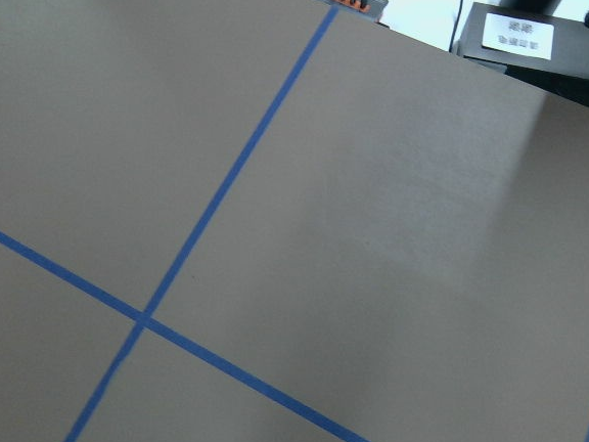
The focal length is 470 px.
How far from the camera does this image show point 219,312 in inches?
17.63

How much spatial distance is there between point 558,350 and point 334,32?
1.304 ft

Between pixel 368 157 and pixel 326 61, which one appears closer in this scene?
pixel 368 157

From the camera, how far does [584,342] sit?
16.45 inches

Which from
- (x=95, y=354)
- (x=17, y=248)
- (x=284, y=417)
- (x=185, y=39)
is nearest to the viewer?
(x=284, y=417)

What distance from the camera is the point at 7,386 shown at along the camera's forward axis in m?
0.439

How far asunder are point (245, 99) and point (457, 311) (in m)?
0.307

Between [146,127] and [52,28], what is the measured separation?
182mm

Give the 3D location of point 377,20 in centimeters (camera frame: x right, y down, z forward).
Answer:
(10.9, -26.2, 62.0)

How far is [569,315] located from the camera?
426mm

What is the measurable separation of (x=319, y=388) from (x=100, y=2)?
1.642 feet

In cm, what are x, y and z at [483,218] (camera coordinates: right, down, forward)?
(18.5, -0.3, 45.8)

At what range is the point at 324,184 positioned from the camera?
479 millimetres

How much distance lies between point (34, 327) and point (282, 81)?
1.154 ft

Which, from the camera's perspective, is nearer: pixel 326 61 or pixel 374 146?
pixel 374 146

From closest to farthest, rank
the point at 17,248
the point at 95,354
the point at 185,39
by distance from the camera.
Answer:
1. the point at 95,354
2. the point at 17,248
3. the point at 185,39

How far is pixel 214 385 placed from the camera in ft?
1.405

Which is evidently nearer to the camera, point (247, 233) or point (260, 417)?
point (260, 417)

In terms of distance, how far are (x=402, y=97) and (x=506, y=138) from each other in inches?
4.53

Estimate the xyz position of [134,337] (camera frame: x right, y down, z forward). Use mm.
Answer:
(-150, 109, 446)

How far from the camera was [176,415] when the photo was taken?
422 millimetres

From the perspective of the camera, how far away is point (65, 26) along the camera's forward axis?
1.836 feet

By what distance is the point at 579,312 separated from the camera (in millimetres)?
426
